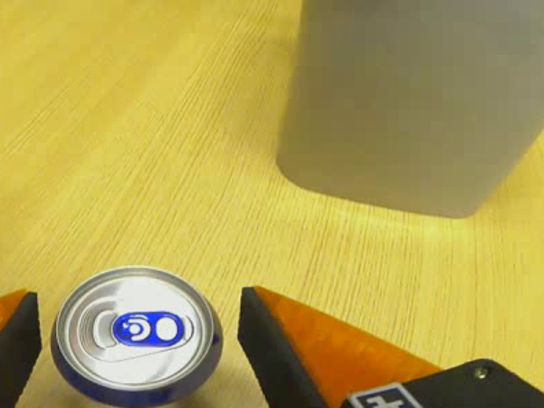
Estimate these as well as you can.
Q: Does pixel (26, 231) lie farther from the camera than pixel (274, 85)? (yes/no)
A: No.
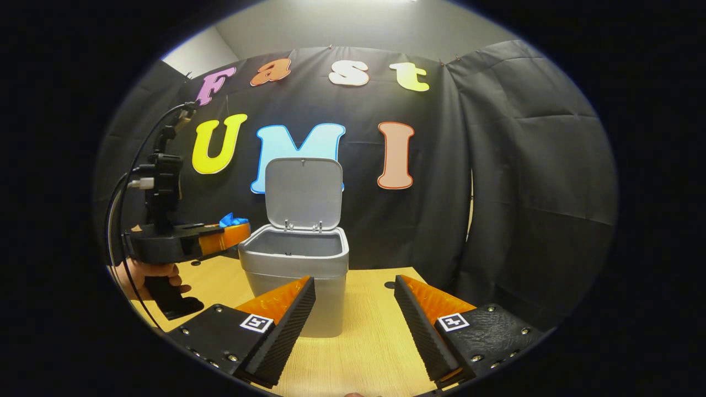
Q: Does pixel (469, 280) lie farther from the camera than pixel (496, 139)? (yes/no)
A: Yes.
